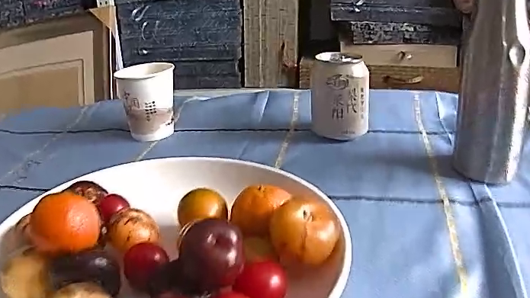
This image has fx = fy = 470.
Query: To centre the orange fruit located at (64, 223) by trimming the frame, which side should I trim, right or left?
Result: right
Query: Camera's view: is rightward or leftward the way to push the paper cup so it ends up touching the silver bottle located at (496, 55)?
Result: rightward
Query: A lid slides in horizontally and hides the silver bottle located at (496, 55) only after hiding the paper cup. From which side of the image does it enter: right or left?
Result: left
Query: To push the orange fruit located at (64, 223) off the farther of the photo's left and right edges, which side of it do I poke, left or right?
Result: left
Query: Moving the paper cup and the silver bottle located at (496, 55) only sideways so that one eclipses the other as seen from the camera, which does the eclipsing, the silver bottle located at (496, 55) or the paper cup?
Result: the silver bottle
